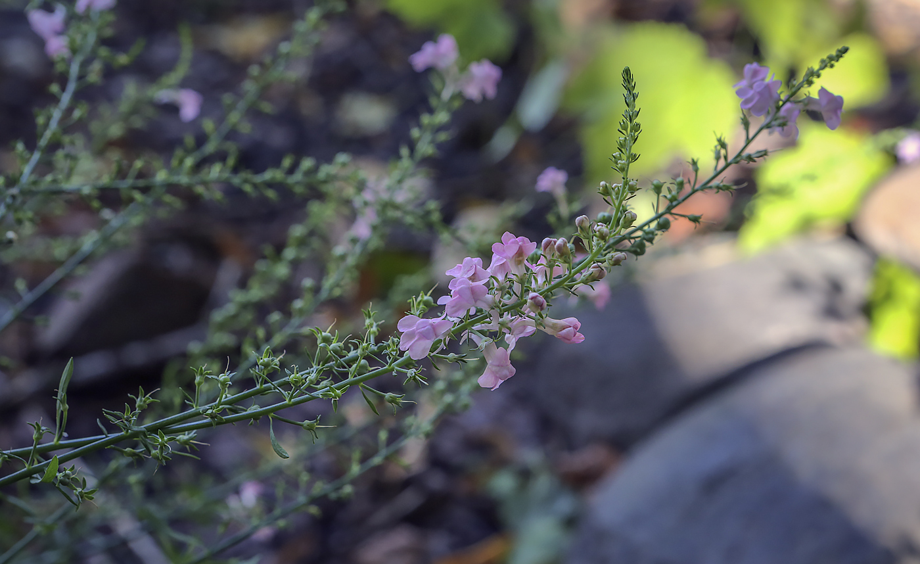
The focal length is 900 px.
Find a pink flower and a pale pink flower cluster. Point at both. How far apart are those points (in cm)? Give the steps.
Pink flower: at (466, 298), depth ~ 18.7 cm
Pale pink flower cluster: at (487, 298), depth ~ 19.0 cm
Difference in the image plane ~ 0.4 cm
Depth difference = 19.0 - 18.7 = 0.3 cm
Straight-line distance = sqrt(difference in the image plane**2 + depth difference**2) = sqrt(0.4**2 + 0.3**2) = 0.5 cm
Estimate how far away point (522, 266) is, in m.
0.198
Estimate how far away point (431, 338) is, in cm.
19.0
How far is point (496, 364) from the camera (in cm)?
19.6
